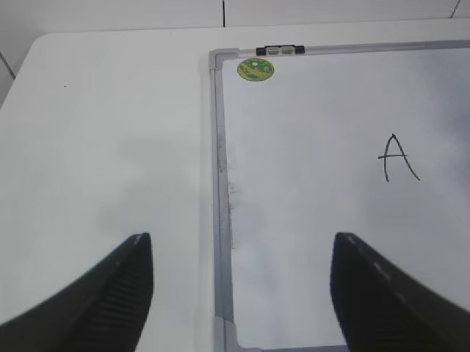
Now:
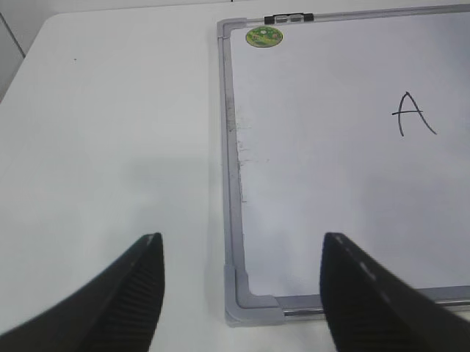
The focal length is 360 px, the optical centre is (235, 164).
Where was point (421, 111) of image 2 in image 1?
[406, 156]
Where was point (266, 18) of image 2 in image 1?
[258, 49]
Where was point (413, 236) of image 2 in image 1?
hidden
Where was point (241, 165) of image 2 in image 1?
[231, 208]
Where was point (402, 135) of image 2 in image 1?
[387, 180]
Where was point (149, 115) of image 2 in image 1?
[141, 151]
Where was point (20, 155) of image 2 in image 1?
[10, 191]
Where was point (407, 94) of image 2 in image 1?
[393, 137]
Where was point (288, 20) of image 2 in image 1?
[280, 52]
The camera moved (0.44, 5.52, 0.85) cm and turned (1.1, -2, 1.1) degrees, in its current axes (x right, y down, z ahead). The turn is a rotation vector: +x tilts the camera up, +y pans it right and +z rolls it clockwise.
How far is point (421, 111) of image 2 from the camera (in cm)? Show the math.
Same point in image 1: (406, 156)
Lens distortion: small
Without the rotation = (406, 156) rotated by (-1.1, 2, -1.1) degrees = (421, 159)
Parallax in y = 159 - 111 = 48 px
Pixels from centre = 159 - 164 = -5 px
Depth = (focal length × move down - pixels from centre × move ahead) / parallax = (360 × 5.52 - (-5) × 0.85) / 48 = (1987.2 - (-4.25)) / 48 = 1991.45 / 48 = 41.5 cm
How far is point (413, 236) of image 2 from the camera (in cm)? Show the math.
Same point in image 1: hidden, so can't triangulate
Depth by eye ≈ 32.8 cm
